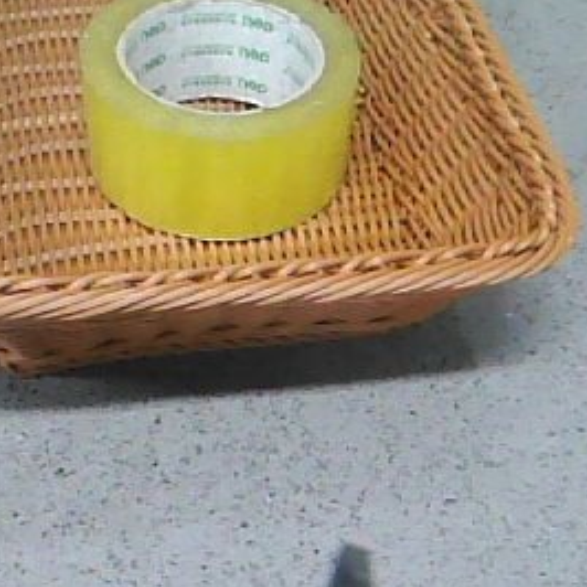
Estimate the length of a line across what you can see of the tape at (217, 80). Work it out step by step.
Physical span ≈ 10.4 cm
Opposite edges: (84, 108), (354, 108)
Span in pixels = 354 − 84 = 270 px
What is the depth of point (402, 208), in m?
0.453
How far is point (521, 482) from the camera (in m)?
0.382
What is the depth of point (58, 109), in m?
0.491
